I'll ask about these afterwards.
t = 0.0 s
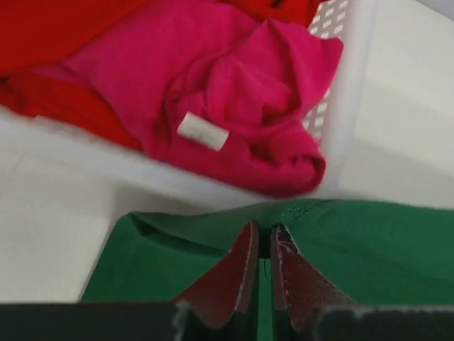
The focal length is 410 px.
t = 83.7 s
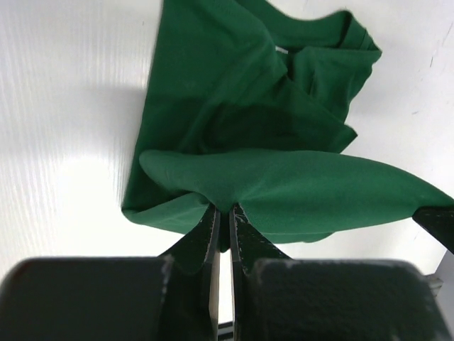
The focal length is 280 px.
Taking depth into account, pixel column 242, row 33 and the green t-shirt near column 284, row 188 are 16.1 cm apart.
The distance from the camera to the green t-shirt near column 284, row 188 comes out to 17.3 cm.
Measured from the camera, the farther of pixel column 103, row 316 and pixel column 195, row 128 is pixel column 195, row 128.
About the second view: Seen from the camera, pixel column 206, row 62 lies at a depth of 25.9 cm.
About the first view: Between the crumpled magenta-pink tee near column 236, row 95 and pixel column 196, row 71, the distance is 3.2 cm.
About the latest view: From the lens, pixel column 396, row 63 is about 34.3 cm away.
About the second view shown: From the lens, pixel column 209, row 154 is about 28.7 cm away.
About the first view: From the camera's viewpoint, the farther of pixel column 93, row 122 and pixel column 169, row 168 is pixel column 93, row 122.
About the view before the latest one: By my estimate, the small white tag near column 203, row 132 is 22.4 cm from the camera.
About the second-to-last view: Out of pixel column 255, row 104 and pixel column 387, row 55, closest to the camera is pixel column 255, row 104.
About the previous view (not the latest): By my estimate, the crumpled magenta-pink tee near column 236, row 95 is 24.3 cm from the camera.
